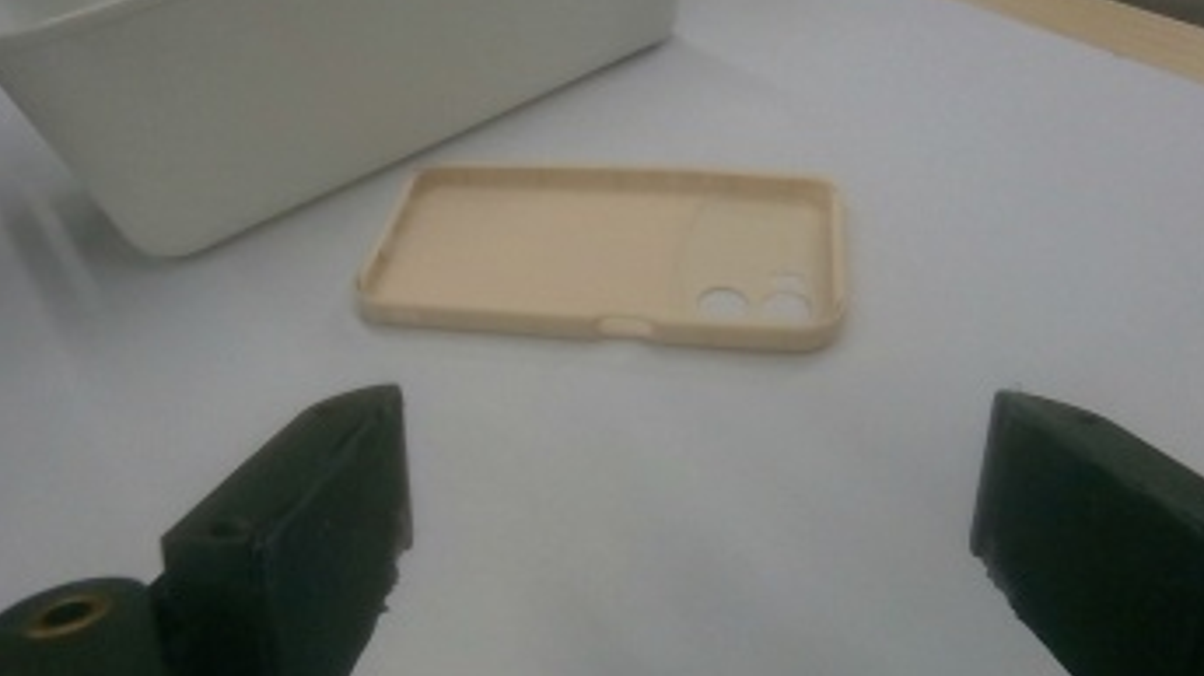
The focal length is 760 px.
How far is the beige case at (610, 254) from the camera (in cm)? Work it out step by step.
Real size ≈ 16.6 cm
Edges: (378, 243), (842, 266)
Size in pixels = sqrt((842 - 378)^2 + (266 - 243)^2) = 465 px
Depth = focal length * real size / size in pixels = 760 * 16.6 / 465 = 27.1 cm
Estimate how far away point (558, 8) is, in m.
0.318
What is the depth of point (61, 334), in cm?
27.0
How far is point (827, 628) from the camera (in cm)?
18.5
